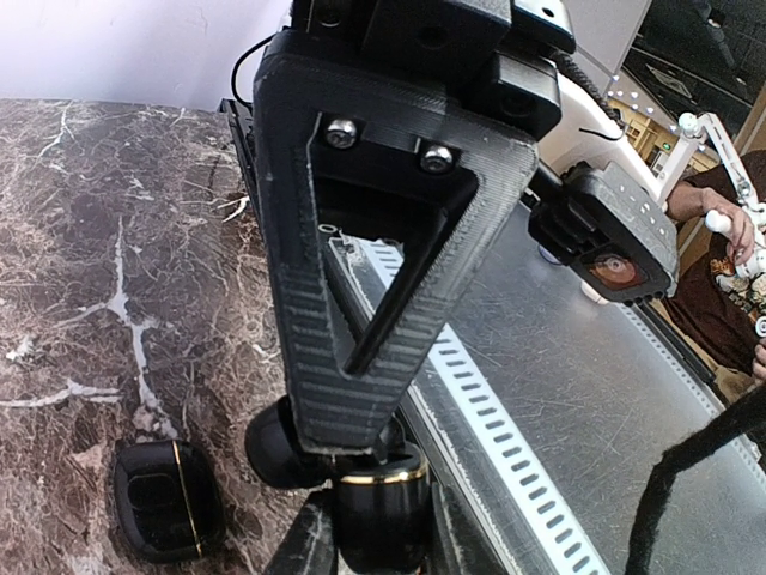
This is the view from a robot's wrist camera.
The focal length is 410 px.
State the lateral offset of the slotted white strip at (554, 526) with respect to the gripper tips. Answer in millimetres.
right 105
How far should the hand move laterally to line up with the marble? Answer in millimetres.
left 139
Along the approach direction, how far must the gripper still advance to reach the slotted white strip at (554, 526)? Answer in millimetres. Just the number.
64
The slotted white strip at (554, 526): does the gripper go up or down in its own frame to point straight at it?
down
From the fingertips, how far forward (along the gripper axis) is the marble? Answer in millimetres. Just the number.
121
